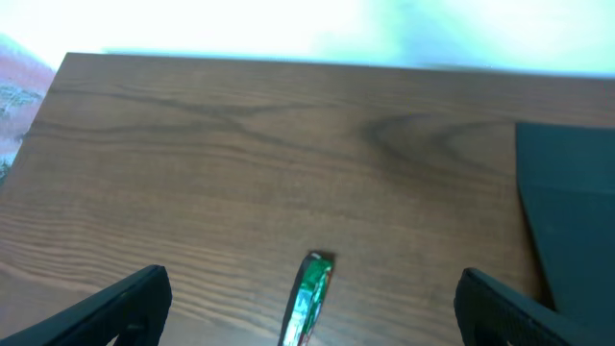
What's the approach distance from the fingertips to the green packet? [mm]
161 mm

Homework: in the wrist camera image, how far above or below the gripper axis is the green packet? [mm]
down: 177 mm

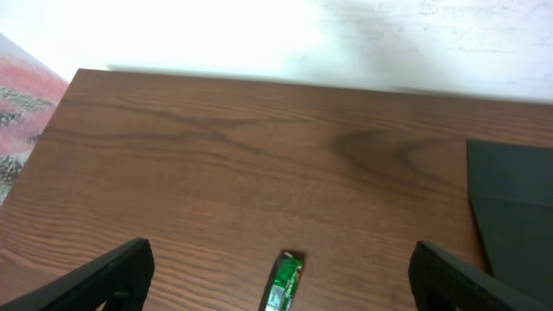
What's the approach distance from the fingertips to the green packet? [mm]
150 mm

Homework: in the wrist camera image, how far above or below the gripper axis is the green packet? [mm]
down: 204 mm

